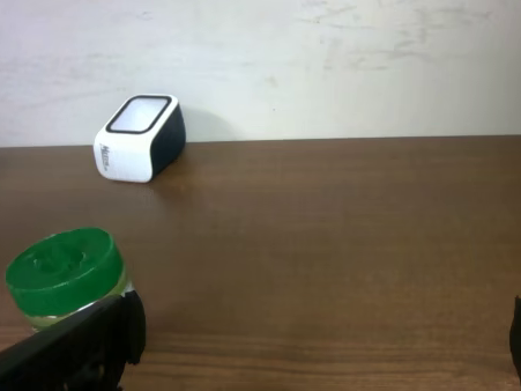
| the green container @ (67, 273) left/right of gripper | Left. |
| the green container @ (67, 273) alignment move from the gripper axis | 162mm left, 83mm down. |
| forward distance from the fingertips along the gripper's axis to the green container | 122mm. |
